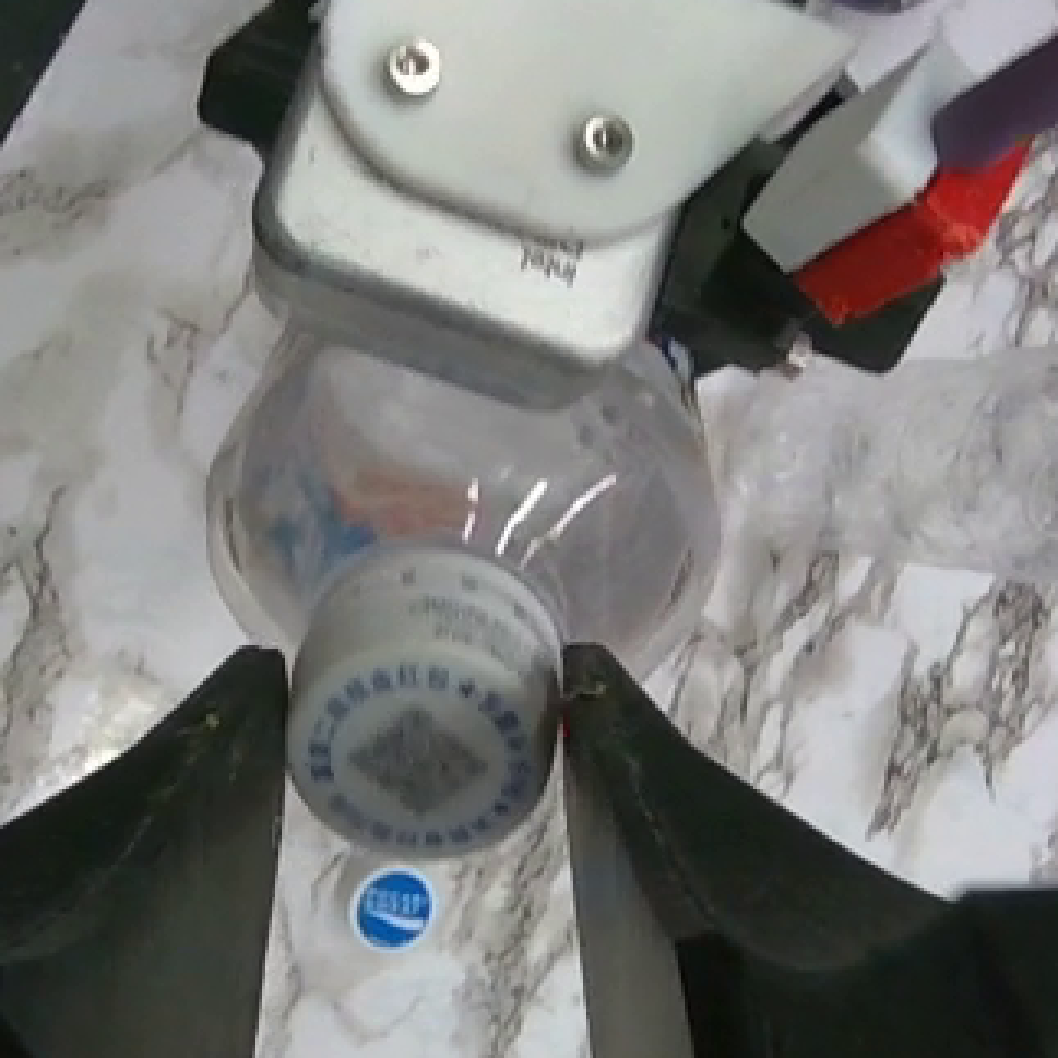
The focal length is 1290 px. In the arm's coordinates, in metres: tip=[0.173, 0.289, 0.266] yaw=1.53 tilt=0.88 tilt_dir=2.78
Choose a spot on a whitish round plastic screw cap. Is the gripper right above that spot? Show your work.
Whitish round plastic screw cap: pixel (424, 735)
Going straight down, the gripper lands at: (421, 677)
Offset right in the image ≈ -0.003 m
Offset up in the image ≈ -0.005 m
Image right, in the arm's axes = (cos(yaw), sin(yaw)) = (cos(1.53), sin(1.53)) = (0.041, 0.999)
Image up, in the arm's axes = (-sin(yaw), cos(yaw)) = (-0.999, 0.041)
Move = offset right * image right + offset up * image up = -0.003 * (0.041, 0.999) + (-0.005) * (-0.999, 0.041) = (0.005, -0.003) m
Goal = tip + move = (0.173, 0.289) + (0.005, -0.003) = (0.178, 0.286) m
Length of the move = sqrt(0.005^2 + (-0.003)^2) = 0.006 m
Lined up (within 0.02 m)? 0.006 < 0.02, so yes
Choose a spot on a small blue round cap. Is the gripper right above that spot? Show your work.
Small blue round cap: pixel (394, 908)
Going straight down, the gripper lands at: (421, 677)
Offset right in the image ≈ 0.068 m (measured in the arm's xy plane; from this camera angle, the point appears left of the landing spot)
Offset up in the image ≈ -0.119 m
Image right, in the arm's axes = (cos(yaw), sin(yaw)) = (cos(1.53), sin(1.53)) = (0.041, 0.999)
Image up, in the arm's axes = (-sin(yaw), cos(yaw)) = (-0.999, 0.041)
Move = offset right * image right + offset up * image up = 0.068 * (0.041, 0.999) + (-0.119) * (-0.999, 0.041) = (0.122, 0.063) m
Goal = tip + move = (0.173, 0.289) + (0.122, 0.063) = (0.295, 0.352) m
Length of the move = sqrt(0.122^2 + 0.063^2) = 0.137 m
Lined up (within 0.02 m)? 0.137 >= 0.02, so no
